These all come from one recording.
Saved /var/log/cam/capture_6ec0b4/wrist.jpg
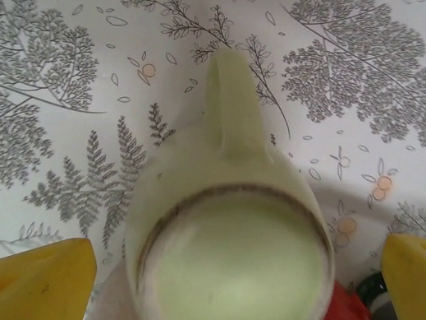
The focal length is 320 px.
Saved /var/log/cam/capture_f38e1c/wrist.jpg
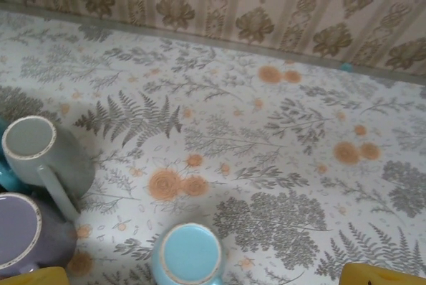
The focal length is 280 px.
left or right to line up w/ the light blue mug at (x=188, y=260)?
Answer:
left
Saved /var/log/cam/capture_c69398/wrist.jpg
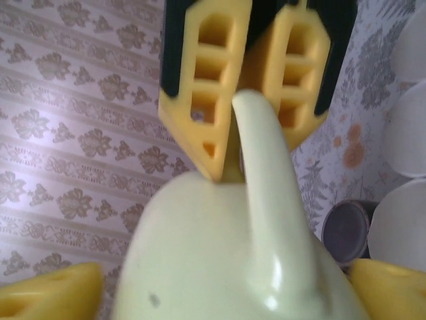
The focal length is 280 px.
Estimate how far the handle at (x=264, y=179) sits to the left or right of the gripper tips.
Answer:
right: 9 mm
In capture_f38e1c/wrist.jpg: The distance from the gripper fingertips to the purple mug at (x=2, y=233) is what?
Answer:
253 mm
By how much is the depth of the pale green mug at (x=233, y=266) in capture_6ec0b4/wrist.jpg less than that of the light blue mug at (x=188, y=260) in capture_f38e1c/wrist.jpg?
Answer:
159 mm
